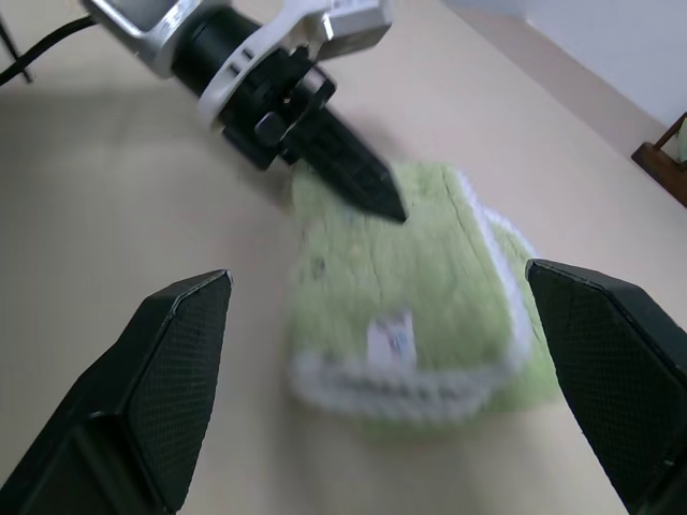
1. Does the spot at pixel (173, 355) sit beyond the 4 inches mark from the camera? True or false?
false
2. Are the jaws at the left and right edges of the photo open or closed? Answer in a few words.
Open, wide apart
3. Find the distance between the towel at (419, 278) and the camera.
7.5 inches
4. Now determine: the spot at pixel (199, 412) or the spot at pixel (267, 385), which is farther from the camera?
the spot at pixel (267, 385)
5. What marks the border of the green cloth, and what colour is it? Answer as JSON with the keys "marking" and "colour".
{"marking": "trim along the edge", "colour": "white"}
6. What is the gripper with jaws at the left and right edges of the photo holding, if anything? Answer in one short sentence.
It is not holding anything.
7. How far into the scene is the spot at pixel (170, 39), counting from the camera?
7.9 inches
